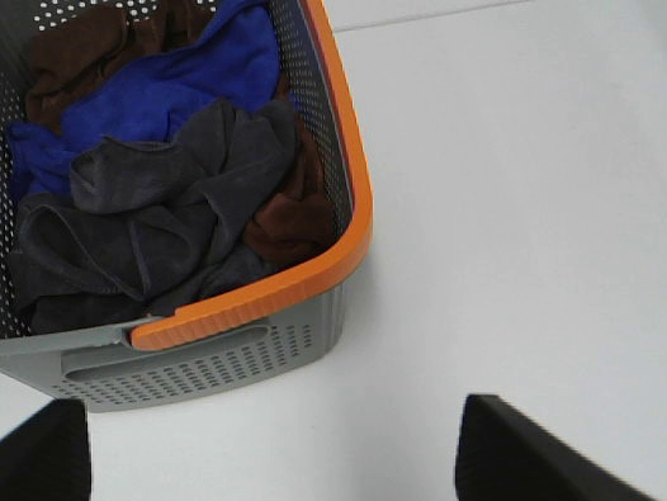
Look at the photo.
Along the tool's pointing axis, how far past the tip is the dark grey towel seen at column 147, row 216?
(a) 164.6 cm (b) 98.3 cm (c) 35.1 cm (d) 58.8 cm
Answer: (c) 35.1 cm
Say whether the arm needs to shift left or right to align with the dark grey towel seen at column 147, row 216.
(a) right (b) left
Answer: (b) left
